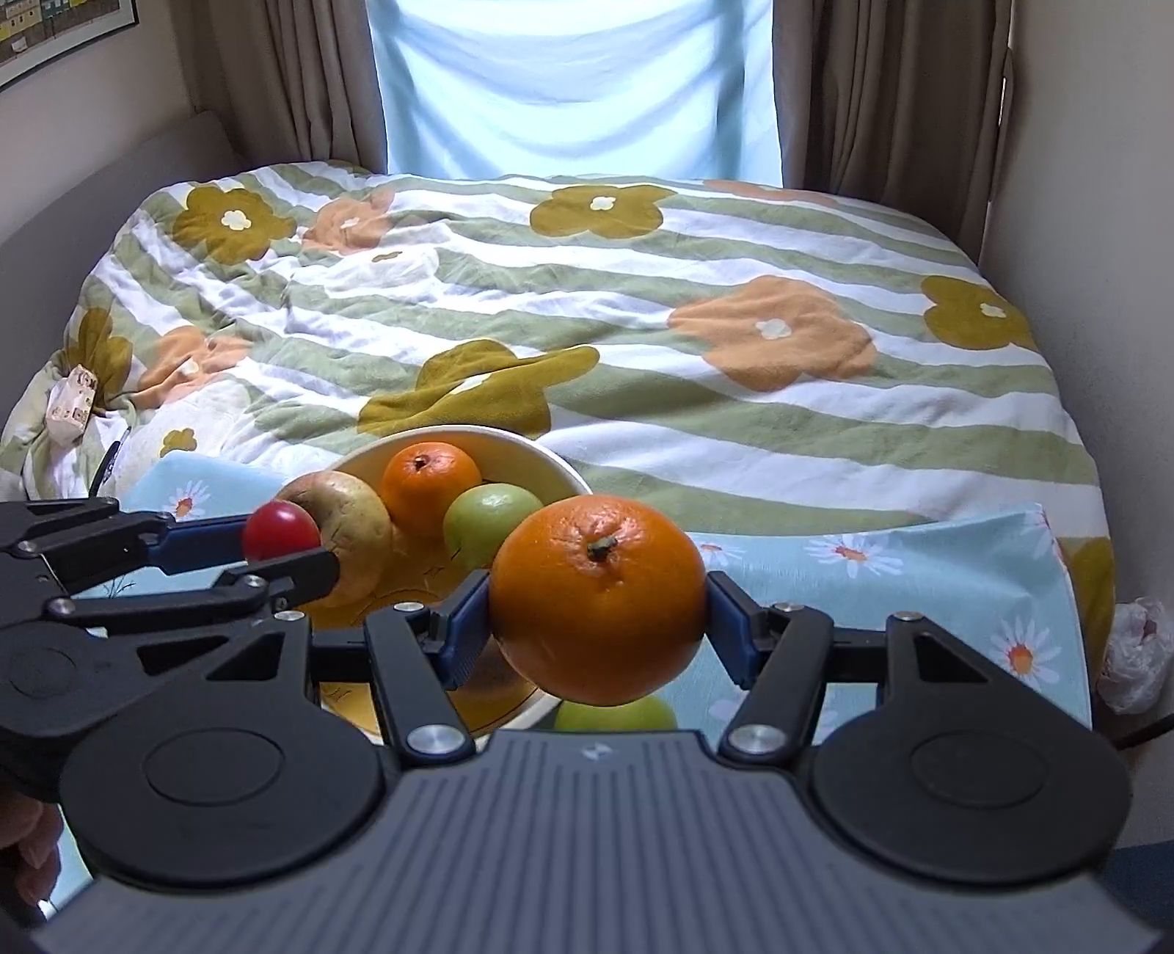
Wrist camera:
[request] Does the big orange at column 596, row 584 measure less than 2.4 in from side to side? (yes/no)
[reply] Yes.
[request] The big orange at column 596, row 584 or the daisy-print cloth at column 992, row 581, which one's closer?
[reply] The big orange.
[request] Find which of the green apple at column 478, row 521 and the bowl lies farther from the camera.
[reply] The green apple.
